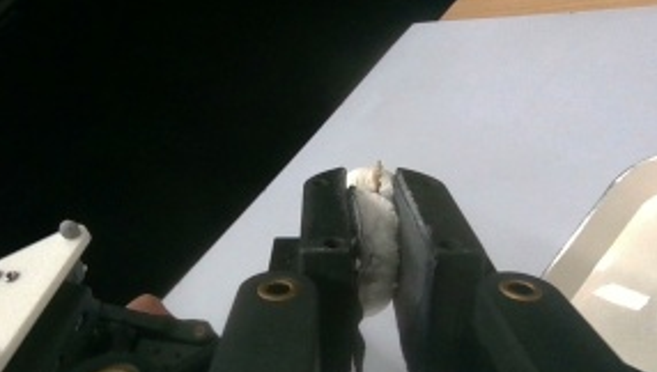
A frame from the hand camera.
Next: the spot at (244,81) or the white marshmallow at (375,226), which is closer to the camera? white marshmallow at (375,226)
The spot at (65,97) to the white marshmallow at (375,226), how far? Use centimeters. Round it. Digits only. 97
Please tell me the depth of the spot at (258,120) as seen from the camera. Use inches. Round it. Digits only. 43
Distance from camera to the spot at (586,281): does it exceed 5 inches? yes
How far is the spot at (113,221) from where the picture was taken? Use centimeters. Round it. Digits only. 100
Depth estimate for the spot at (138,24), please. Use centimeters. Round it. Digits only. 94
